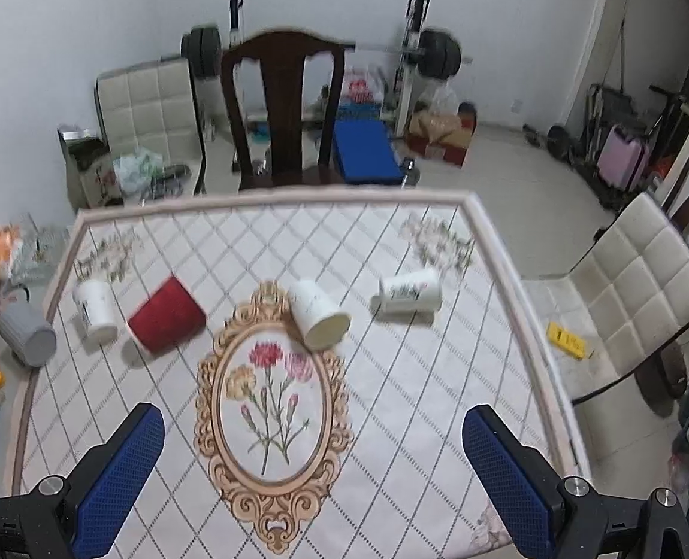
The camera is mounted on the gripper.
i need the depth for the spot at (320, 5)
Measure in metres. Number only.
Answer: 1.72
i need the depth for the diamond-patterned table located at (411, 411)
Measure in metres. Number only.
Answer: 0.49
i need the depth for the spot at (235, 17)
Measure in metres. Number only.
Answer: 1.54
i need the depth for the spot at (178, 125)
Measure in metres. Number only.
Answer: 1.24
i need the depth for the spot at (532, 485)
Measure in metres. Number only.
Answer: 0.07
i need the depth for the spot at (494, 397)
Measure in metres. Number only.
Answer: 0.51
